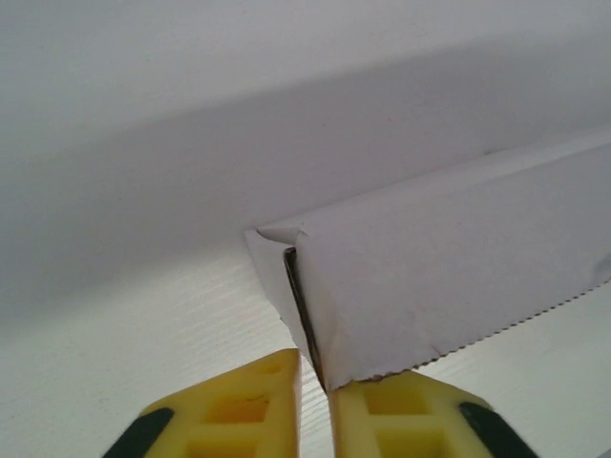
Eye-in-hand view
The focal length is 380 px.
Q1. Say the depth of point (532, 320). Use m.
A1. Roughly 0.224 metres

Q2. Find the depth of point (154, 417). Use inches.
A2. Roughly 2.4 inches

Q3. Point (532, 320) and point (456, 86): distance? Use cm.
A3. Roughly 14.6 centimetres

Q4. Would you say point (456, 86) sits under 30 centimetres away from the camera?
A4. Yes

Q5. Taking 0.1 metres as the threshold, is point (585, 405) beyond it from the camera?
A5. Yes

